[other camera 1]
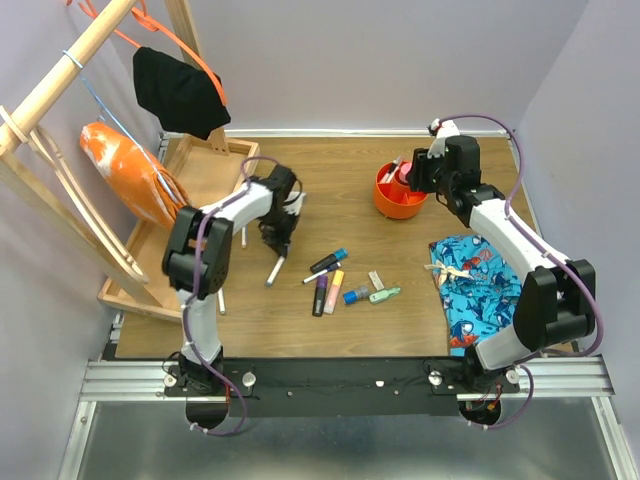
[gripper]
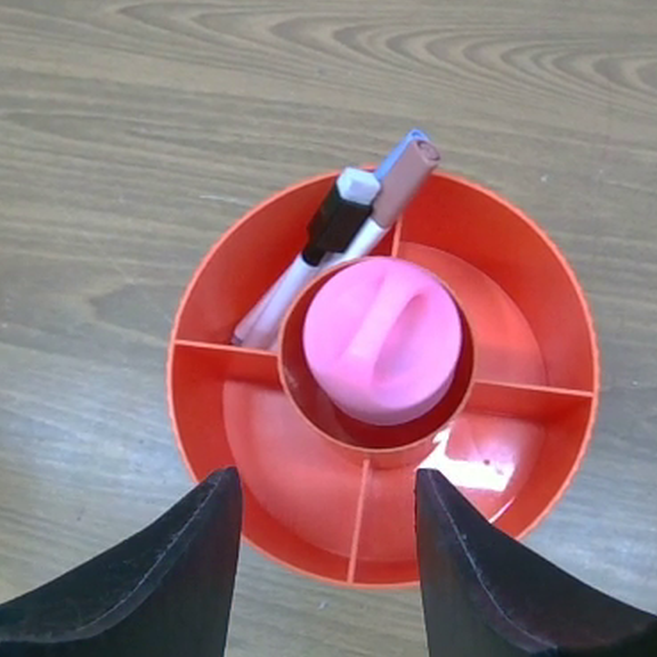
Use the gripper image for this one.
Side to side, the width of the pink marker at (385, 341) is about 1.7 in.
